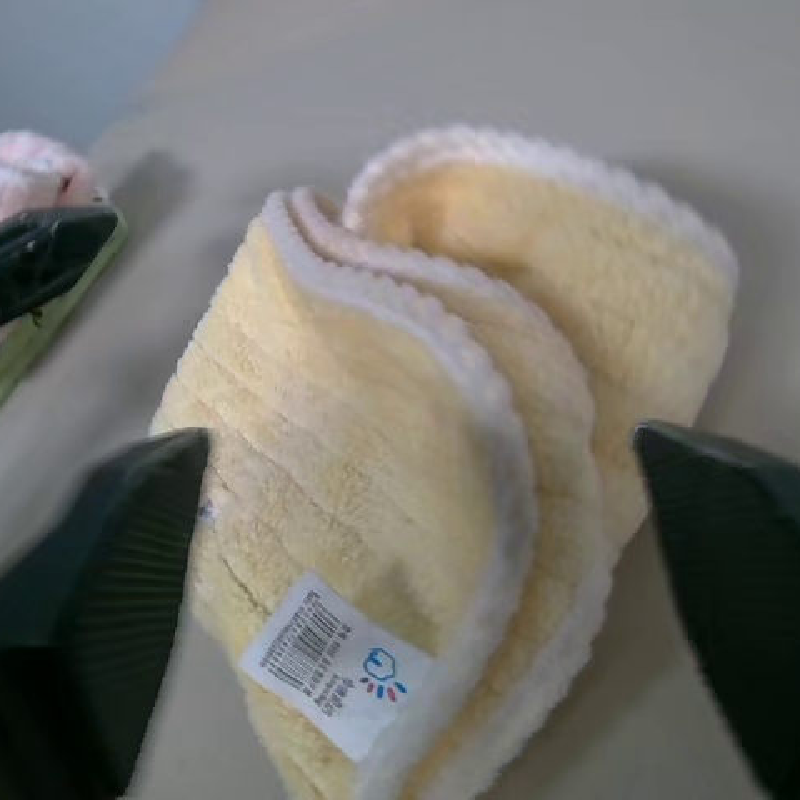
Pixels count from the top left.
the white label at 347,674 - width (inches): 0.9
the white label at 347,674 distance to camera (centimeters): 13.1
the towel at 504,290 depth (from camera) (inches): 5.2
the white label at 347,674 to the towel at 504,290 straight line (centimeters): 8.3
